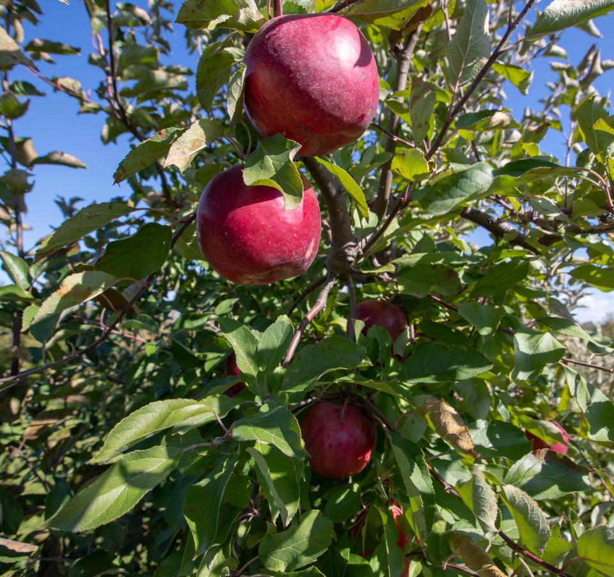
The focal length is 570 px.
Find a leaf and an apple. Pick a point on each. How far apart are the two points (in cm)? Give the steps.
Leaf: pixel (160, 422), depth ≈ 31.1 cm
Apple: pixel (311, 82), depth ≈ 32.8 cm
Gap across the image ≈ 20.8 cm
Depth gap = 32.8 − 31.1 = 1.7 cm
Straight-line distance = √(gap across the image² + depth gap²) = √(20.8² + 1.7²) = 20.9 cm
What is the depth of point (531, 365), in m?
0.421
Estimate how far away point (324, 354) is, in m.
0.380
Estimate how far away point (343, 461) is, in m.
0.453
